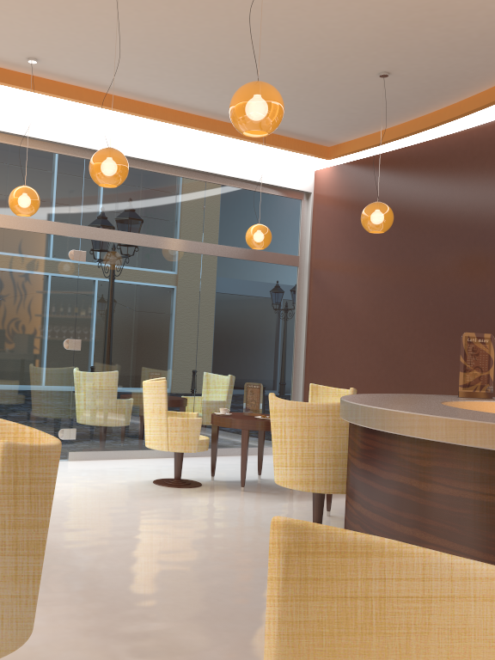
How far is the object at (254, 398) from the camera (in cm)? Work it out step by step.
Edge pixels: (254, 382), (252, 413)
Real size ≈ 30.9 cm
Apparent size = √((254 − 252)² + (413 − 382)²) = 31 px
Focal length ≈ 760 px
Depth = focal length × real size ÷ apparent size = 760 × 30.9 ÷ 31 = 757.5 cm
